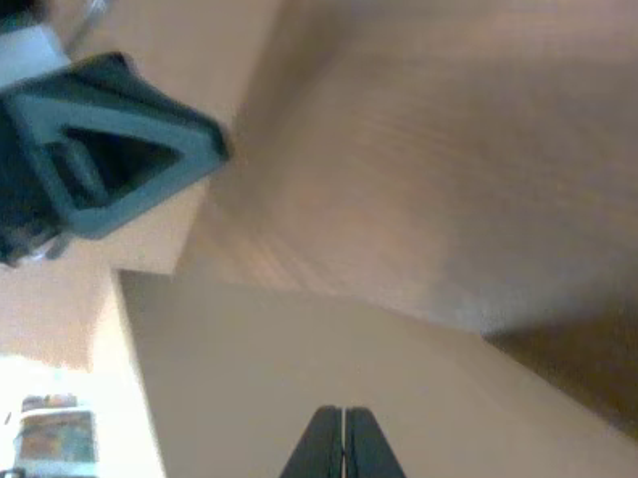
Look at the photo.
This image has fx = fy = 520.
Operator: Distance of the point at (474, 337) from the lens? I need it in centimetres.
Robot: 32.7 centimetres.
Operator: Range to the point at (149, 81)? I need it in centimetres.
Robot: 92.1 centimetres.
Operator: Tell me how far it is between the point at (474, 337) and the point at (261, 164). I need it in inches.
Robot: 20.3 inches.
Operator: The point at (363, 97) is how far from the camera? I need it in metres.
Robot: 0.578 metres.
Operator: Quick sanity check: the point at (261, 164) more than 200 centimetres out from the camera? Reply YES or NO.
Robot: NO.
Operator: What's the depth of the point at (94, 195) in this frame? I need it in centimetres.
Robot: 22.4 centimetres.
